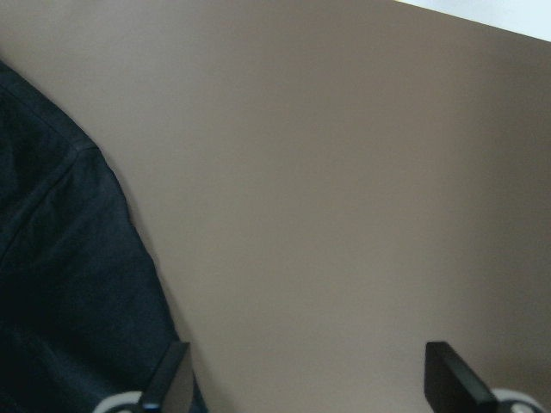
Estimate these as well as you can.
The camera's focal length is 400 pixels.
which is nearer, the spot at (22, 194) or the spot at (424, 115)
the spot at (22, 194)

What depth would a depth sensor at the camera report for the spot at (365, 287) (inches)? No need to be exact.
12 inches

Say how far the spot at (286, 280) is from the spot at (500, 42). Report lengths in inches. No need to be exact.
12 inches

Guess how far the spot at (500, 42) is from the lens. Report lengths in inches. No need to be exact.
15 inches

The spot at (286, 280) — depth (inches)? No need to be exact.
12 inches

